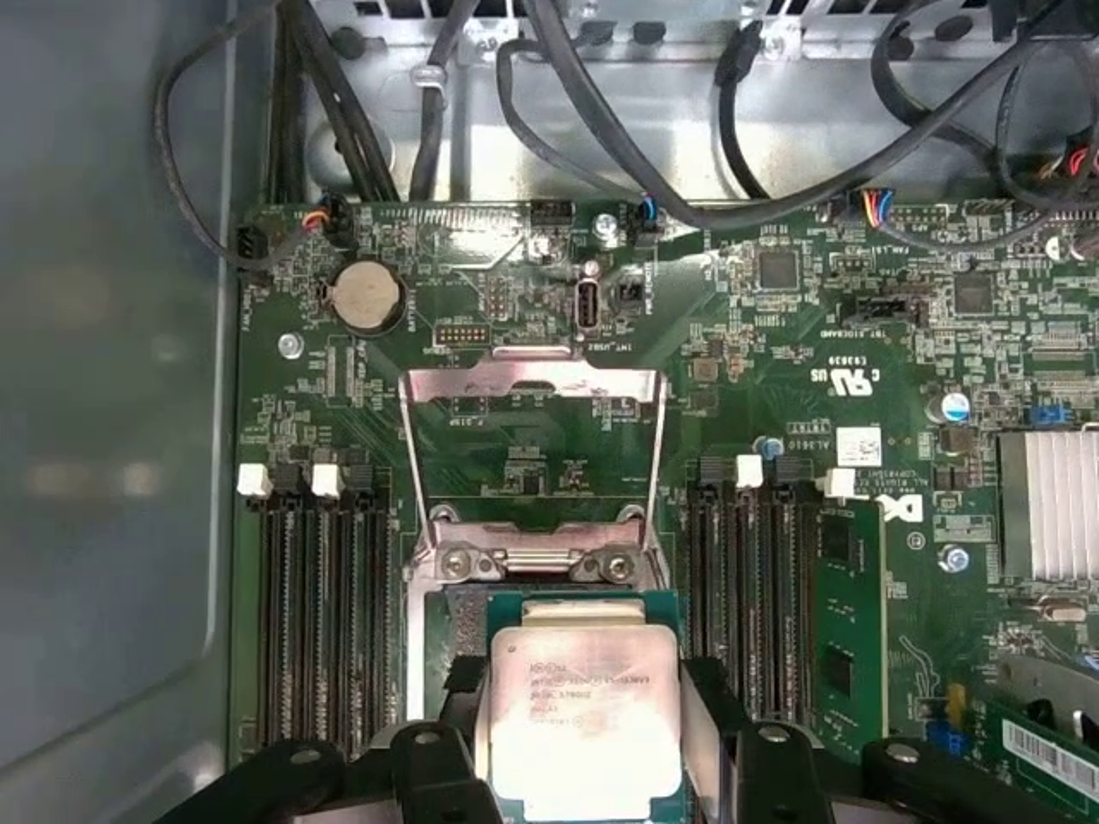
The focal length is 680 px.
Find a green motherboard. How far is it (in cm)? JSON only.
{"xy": [856, 584], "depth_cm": 17.2}
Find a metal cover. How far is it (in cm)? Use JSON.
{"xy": [581, 696], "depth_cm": 15.3}
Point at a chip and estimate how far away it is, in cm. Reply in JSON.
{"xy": [777, 265], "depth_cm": 20.3}
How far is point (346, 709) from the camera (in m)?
0.20
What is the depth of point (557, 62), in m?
0.15
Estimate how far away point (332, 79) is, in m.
0.22
